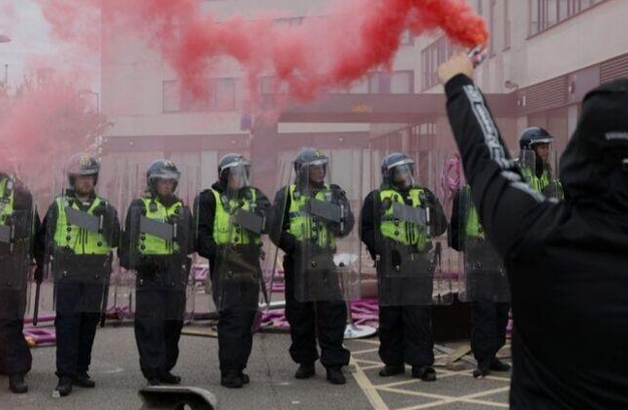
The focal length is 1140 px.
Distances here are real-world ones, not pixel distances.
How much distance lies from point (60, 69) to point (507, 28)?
68.8 feet

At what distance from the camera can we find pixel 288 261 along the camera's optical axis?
10.5 metres

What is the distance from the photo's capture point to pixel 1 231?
386 inches

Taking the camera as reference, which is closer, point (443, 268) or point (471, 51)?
point (471, 51)

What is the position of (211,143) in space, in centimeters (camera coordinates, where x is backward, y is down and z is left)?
(-3980, -214, 358)

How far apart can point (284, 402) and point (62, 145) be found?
4.72m

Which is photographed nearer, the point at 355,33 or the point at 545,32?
the point at 355,33

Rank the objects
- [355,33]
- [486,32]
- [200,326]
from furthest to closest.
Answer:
[200,326], [355,33], [486,32]

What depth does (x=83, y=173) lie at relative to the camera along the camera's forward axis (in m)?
9.99

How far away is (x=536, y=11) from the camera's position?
27535 millimetres

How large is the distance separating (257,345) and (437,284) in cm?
219

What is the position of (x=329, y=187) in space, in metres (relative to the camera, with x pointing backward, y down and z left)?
(-10.48, -0.16, -0.14)

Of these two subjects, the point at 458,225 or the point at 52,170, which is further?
the point at 52,170

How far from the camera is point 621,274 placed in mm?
2736

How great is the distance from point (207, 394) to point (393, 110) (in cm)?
2078

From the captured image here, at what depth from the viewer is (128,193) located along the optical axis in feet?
50.3

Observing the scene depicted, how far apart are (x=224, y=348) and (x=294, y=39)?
2911mm

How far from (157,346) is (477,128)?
7.02 m

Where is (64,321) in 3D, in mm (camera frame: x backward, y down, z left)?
(-9744, 999, 2141)

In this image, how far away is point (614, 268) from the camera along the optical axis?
2.74m

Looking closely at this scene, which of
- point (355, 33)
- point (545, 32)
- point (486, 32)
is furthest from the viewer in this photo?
point (545, 32)

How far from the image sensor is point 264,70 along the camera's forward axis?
10.8 m

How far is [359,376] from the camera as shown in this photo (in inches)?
414
